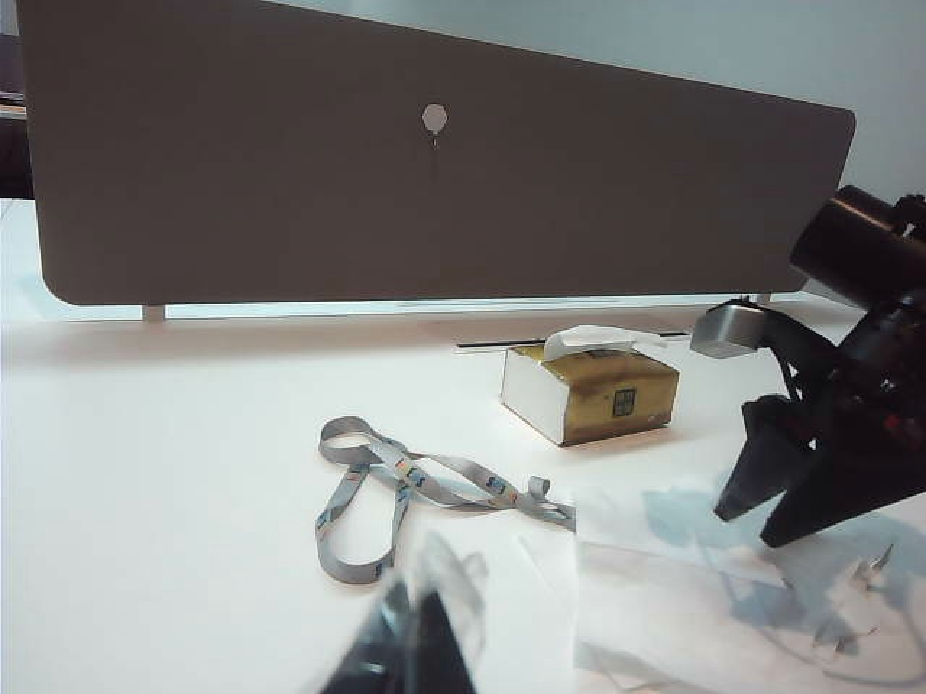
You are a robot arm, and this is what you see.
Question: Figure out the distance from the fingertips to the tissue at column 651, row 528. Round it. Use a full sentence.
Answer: The distance from the fingertips to the tissue at column 651, row 528 is 16 in.

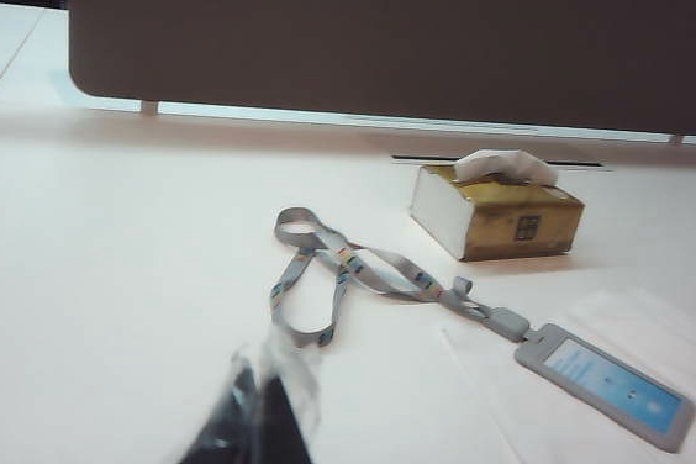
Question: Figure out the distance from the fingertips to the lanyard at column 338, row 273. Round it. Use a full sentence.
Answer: The distance from the fingertips to the lanyard at column 338, row 273 is 15 in.

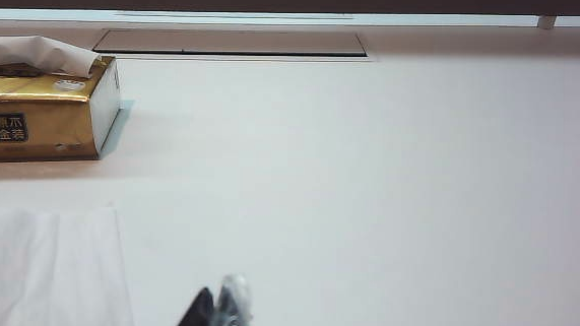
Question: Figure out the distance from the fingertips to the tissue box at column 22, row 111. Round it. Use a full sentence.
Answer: The distance from the fingertips to the tissue box at column 22, row 111 is 13 in.

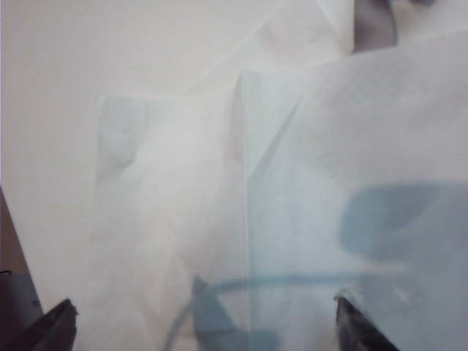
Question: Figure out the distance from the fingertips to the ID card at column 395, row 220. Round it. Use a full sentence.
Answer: The distance from the fingertips to the ID card at column 395, row 220 is 3 in.

